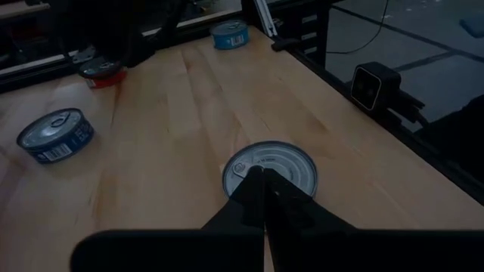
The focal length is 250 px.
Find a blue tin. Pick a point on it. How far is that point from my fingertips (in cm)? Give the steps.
Where the fingertips would meet: pixel (266, 180), depth: about 11.0 cm
Blue tin: pixel (229, 32), depth: about 51.9 cm
Forward = object depth - fingertip depth = 51.9 - 11.0 = 40.9 cm
Right of the fingertips: about -4.0 cm
Down from the fingertips: about -24.3 cm
Total distance = sqrt(forward^2 + right^2 + down^2) = sqrt(40.9^2 + (-4.0)^2 + (-24.3)^2) = 47.7 cm
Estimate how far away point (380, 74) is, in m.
0.27
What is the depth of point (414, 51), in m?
2.03
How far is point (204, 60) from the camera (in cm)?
50.6
